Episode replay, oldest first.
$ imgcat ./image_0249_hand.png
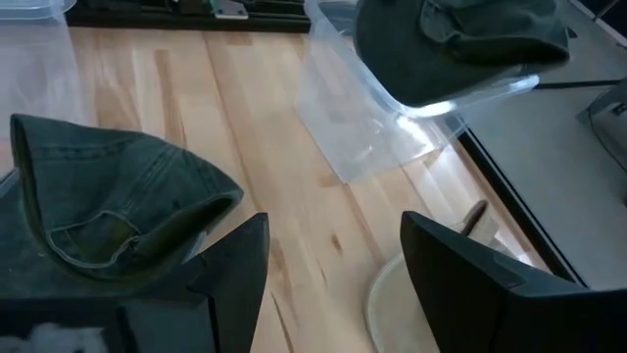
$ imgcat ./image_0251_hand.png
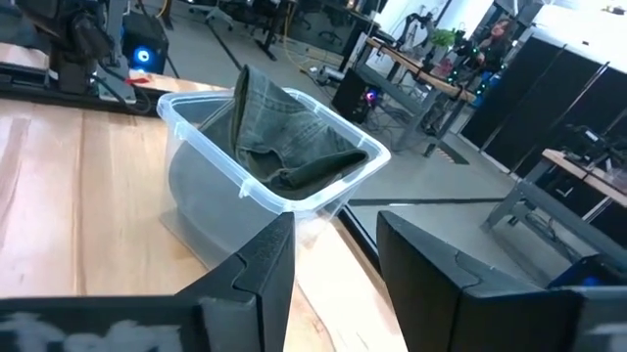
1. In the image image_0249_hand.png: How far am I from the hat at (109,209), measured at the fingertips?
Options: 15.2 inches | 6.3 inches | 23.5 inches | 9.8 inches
9.8 inches
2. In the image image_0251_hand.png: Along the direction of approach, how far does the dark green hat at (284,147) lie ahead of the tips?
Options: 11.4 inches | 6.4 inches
11.4 inches
